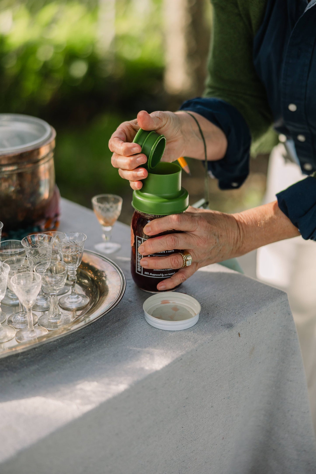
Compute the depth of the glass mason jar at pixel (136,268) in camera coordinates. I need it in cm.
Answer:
91.0 centimetres.
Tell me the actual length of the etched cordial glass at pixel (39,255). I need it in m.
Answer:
0.102 metres.
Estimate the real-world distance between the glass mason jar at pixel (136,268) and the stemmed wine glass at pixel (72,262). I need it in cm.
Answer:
8.6 centimetres.
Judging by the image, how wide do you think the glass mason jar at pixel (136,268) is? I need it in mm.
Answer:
68 millimetres.
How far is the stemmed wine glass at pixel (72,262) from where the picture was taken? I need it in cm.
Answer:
88.9 centimetres.
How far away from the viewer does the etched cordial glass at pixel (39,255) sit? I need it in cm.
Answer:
87.3 centimetres.
